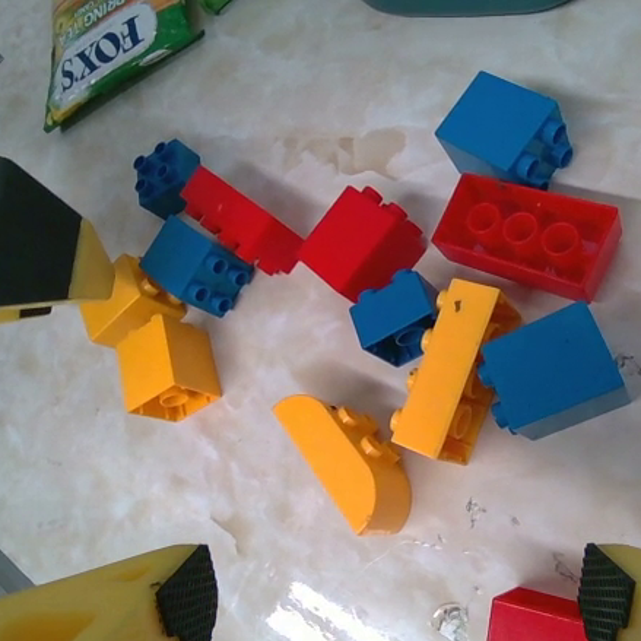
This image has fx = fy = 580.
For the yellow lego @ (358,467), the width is one inch.
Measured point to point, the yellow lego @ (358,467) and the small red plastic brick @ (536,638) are three inches apart.
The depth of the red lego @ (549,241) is eight inches.
